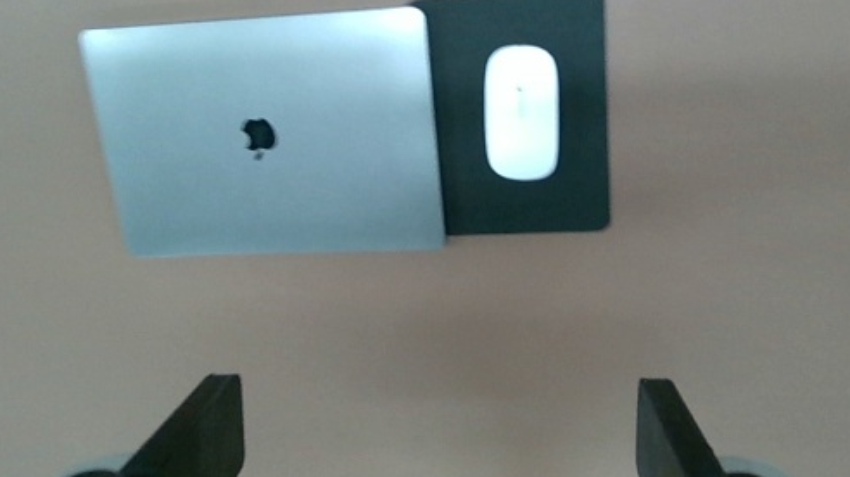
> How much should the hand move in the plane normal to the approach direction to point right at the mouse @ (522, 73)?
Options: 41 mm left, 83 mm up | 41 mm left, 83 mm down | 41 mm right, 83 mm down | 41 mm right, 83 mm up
41 mm right, 83 mm up
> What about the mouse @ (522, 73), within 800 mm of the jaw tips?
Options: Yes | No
Yes
